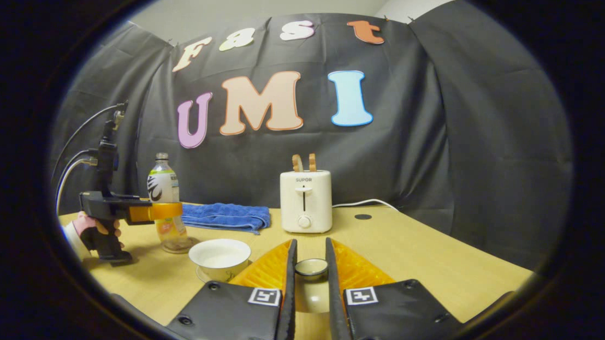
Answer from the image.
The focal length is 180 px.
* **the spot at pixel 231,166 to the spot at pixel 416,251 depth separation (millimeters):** 522
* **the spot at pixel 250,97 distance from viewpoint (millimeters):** 734
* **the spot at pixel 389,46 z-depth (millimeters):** 656
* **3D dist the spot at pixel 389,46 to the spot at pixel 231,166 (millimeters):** 1139
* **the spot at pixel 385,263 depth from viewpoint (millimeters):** 247
